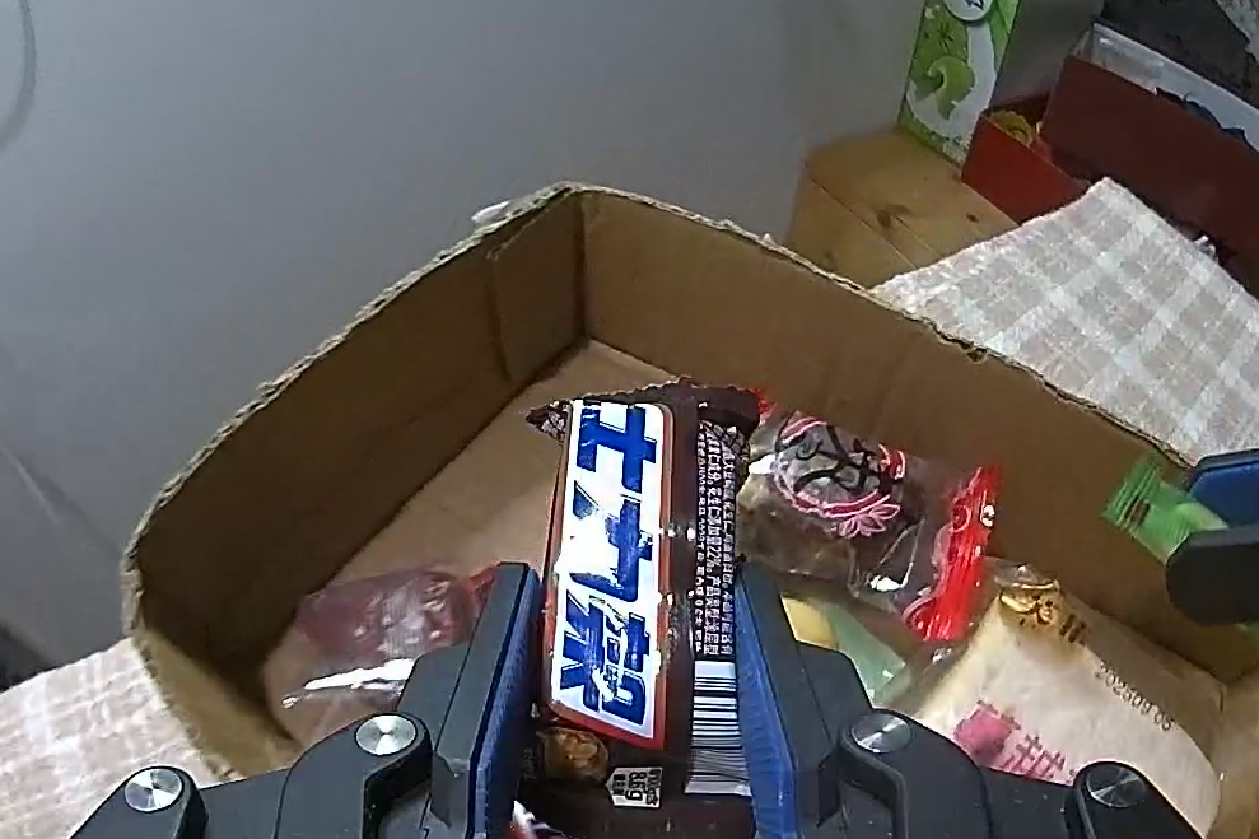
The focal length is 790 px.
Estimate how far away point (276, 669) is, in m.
0.177
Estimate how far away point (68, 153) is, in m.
0.403
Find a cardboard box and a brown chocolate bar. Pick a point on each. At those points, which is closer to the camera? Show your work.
Cardboard box: pixel (396, 448), depth ≈ 20.3 cm
Brown chocolate bar: pixel (637, 759), depth ≈ 10.0 cm
Comparison: 10.0 < 20.3
Closer to the camera: brown chocolate bar
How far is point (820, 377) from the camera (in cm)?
21.1
